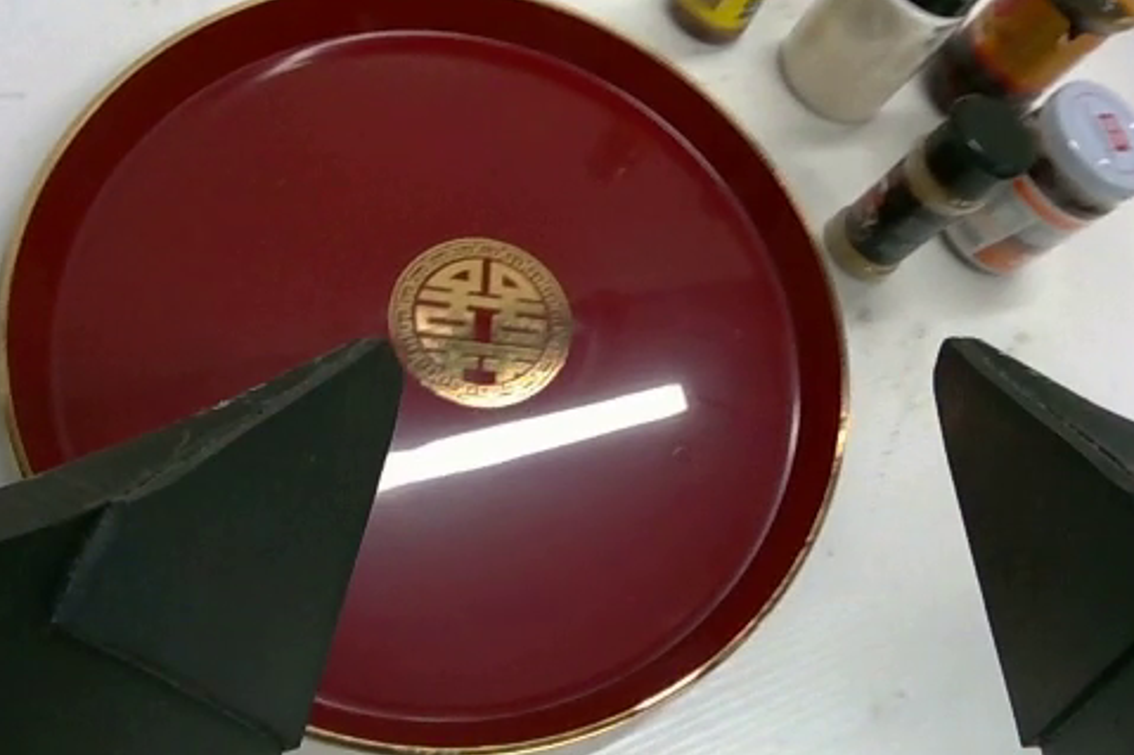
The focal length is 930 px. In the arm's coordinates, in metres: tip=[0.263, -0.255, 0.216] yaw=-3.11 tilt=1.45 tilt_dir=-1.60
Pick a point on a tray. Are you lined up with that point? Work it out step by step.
Tray: pixel (237, 221)
Going straight down, the gripper lands at: (423, 599)
Gap right in the picture ~ -0.087 m
Gap up in the picture ~ 0.125 m
Picture right, in the arm's axes = (cos(yaw), sin(yaw)) = (cos(-3.11), sin(-3.11)) = (-1.000, -0.032)
Picture up, in the arm's axes = (-sin(yaw), cos(yaw)) = (0.032, -1.000)
Move = gap right * picture right + gap up * picture up = -0.087 * (-1.000, -0.032) + 0.125 * (0.032, -1.000) = (0.091, -0.122) m
Target = tip + move = (0.263, -0.255) + (0.091, -0.122) = (0.354, -0.377) m
Distance to move = sqrt(0.091**2 + (-0.122)**2) = 0.152 m
Lined up (within 0.02 m)? 0.152 >= 0.02, so no
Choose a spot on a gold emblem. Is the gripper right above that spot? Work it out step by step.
Gold emblem: pixel (479, 320)
Going straight down, the gripper lands at: (423, 599)
Gap right in the picture ~ 0.005 m
Gap up in the picture ~ 0.104 m
Picture right, in the arm's axes = (cos(yaw), sin(yaw)) = (cos(-3.11), sin(-3.11)) = (-1.000, -0.032)
Picture up, in the arm's axes = (-sin(yaw), cos(yaw)) = (0.032, -1.000)
Move = gap right * picture right + gap up * picture up = 0.005 * (-1.000, -0.032) + 0.104 * (0.032, -1.000) = (-0.002, -0.104) m
Target = tip + move = (0.263, -0.255) + (-0.002, -0.104) = (0.261, -0.359) m
Distance to move = sqrt((-0.002)**2 + (-0.104)**2) = 0.104 m
Lined up (within 0.02 m)? 0.104 >= 0.02, so no
